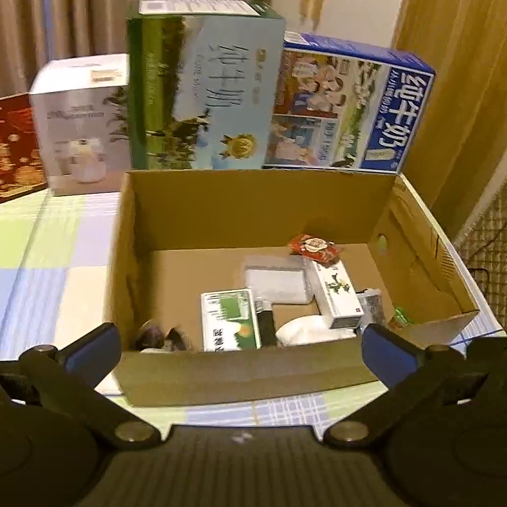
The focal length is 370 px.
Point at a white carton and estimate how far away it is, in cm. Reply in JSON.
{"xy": [336, 292], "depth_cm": 40.5}
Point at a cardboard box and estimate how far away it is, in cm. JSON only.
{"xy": [252, 371], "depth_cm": 28.0}
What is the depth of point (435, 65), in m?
0.60
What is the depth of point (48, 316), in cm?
37.9
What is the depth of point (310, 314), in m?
0.42
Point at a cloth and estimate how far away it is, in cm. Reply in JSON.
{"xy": [309, 331], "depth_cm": 38.4}
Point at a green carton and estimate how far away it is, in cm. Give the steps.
Position in the image: (228, 326)
Edges: (201, 323), (255, 318)
Apparent size = √((255 - 201)² + (323 - 318)²) = 54 px
Real size ≈ 5.6 cm
Depth = focal length · real size / apparent size = 370 · 5.6 / 54 = 38.4 cm
